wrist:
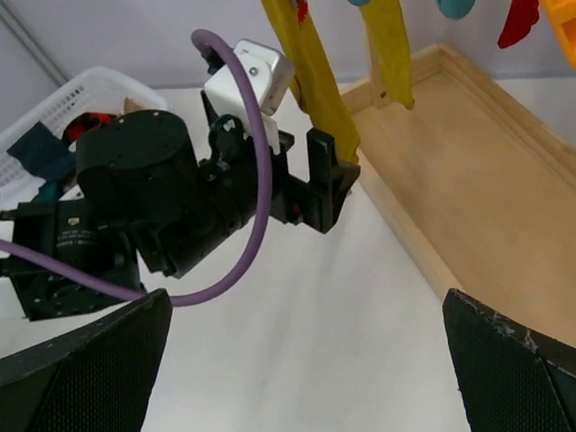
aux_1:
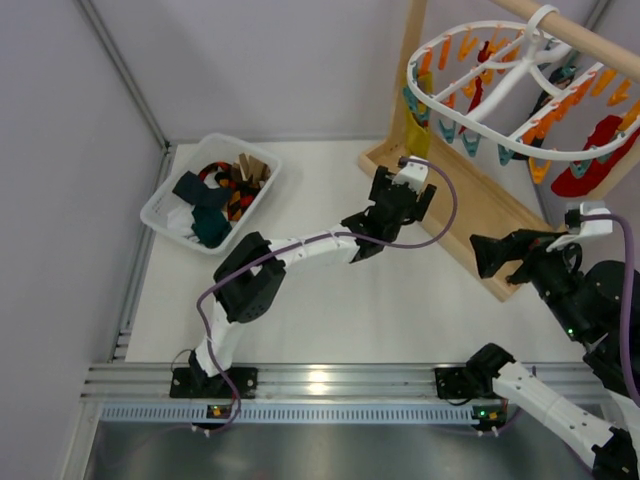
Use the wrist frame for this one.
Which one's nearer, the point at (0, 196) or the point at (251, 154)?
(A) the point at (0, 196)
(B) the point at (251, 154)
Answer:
B
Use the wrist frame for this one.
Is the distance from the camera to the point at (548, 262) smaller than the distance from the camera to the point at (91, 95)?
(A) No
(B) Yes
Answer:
B
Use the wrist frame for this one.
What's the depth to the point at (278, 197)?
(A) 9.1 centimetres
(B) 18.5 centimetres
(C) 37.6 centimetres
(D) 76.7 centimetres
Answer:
C
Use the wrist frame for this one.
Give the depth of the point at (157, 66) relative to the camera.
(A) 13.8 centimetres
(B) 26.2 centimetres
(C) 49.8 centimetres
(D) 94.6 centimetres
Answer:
D
